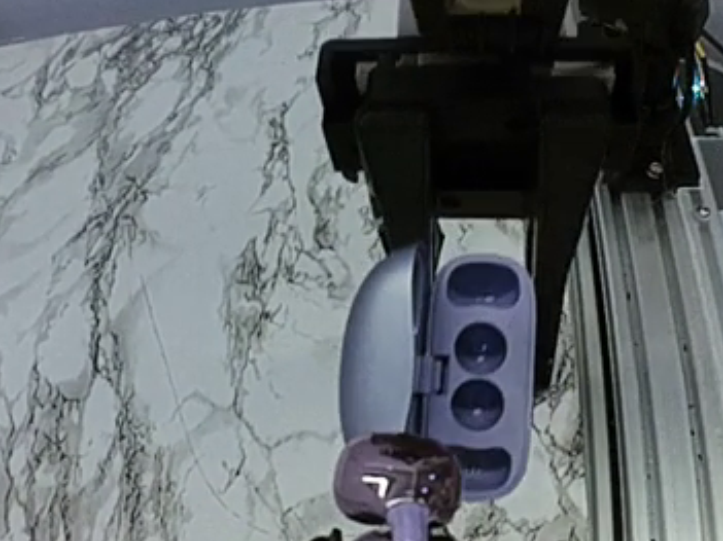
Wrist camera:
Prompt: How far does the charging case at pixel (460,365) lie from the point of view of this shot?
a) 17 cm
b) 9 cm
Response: a)

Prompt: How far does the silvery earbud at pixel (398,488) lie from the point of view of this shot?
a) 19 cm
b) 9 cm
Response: b)

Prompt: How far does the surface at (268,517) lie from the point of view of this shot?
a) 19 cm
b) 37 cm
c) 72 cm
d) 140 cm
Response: b)

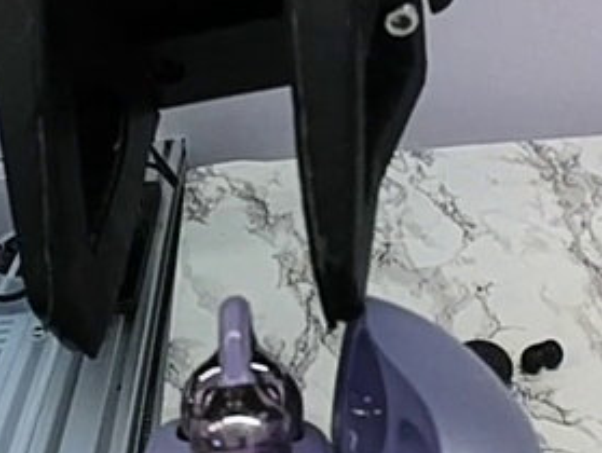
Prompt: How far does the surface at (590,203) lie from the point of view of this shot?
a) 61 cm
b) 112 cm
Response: a)

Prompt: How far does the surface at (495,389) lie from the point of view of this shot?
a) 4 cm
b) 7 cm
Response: b)

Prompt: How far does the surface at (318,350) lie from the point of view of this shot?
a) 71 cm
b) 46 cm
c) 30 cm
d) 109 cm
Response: b)

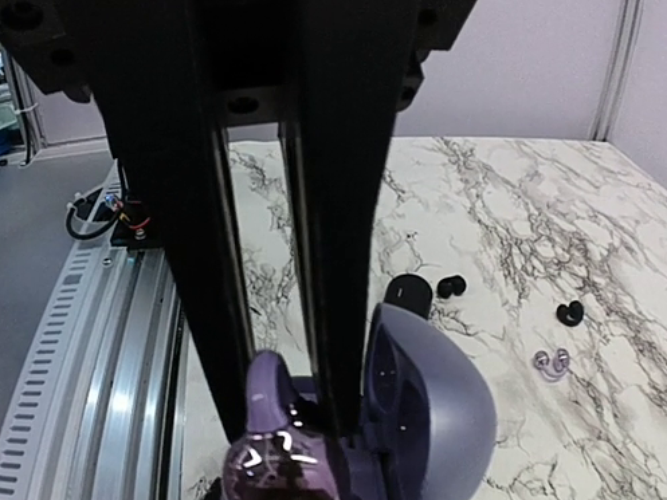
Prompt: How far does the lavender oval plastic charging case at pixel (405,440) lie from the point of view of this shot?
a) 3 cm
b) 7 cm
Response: b)

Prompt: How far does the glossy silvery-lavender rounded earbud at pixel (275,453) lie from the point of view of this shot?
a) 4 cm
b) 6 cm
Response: b)

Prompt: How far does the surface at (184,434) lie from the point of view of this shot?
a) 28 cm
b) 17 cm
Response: a)

